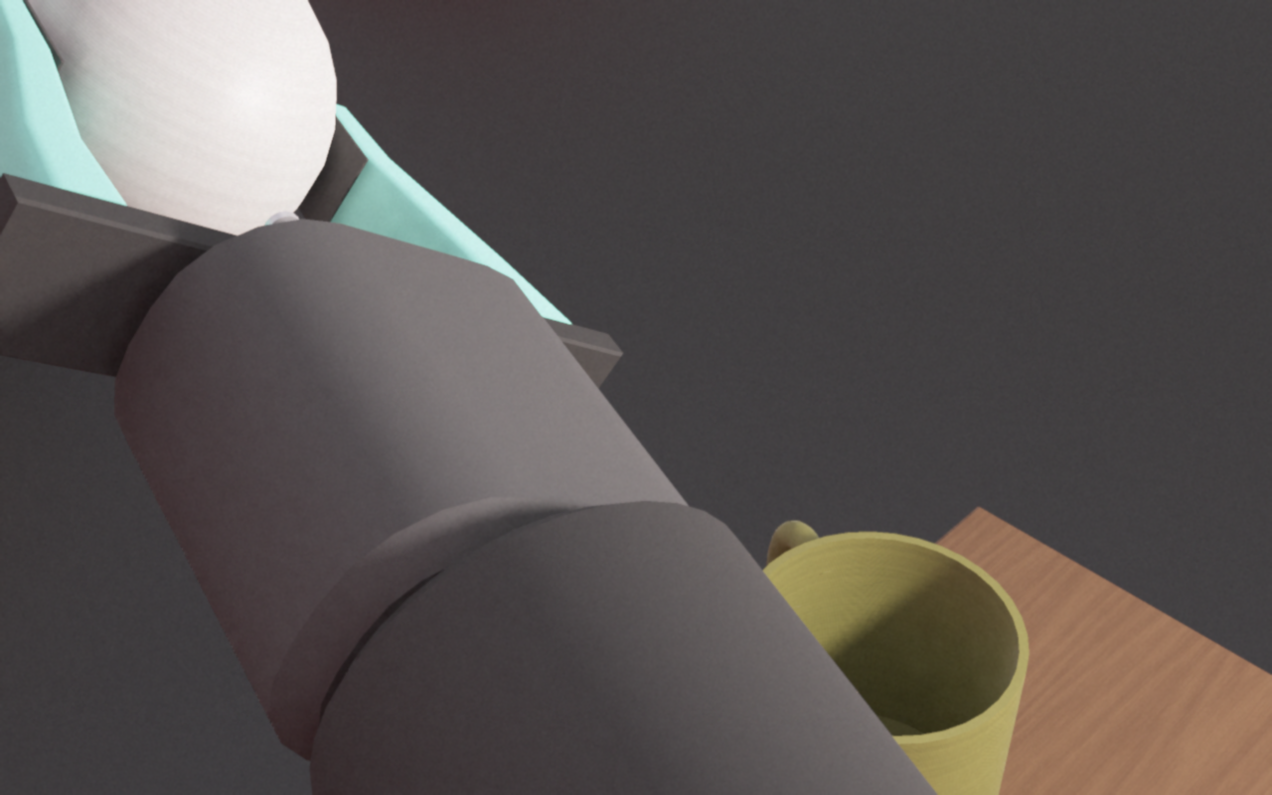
### Is the surface at (373,612) at less than 0.1 meters from the camera? Return a boolean.
False

### Work out whether the surface at (872,600) or the surface at (1001,19) is the more distant one.
That's the surface at (1001,19).

### what's the real distance the surface at (872,600) to the surface at (1001,19)
(in metres)
Somewhere around 1.913 meters.

### Which one is less deep in the scene, the surface at (931,661) or the surface at (1236,411)?
I'd say the surface at (931,661).

### How far apart, point to point, are the surface at (931,661) and the surface at (280,411) (metres)?
Somewhere around 0.464 meters.

